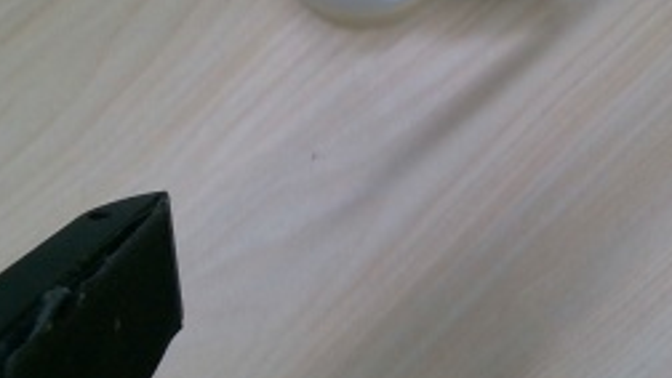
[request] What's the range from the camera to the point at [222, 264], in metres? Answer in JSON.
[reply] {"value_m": 0.219}
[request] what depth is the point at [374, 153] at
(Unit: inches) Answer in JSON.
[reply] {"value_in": 8.5}
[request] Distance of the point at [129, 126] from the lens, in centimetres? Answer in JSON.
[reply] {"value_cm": 24.3}
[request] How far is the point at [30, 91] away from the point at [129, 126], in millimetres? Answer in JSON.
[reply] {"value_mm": 50}
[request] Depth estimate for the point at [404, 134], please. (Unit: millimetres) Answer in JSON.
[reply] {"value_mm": 215}
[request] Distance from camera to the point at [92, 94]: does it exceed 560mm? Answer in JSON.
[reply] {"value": false}
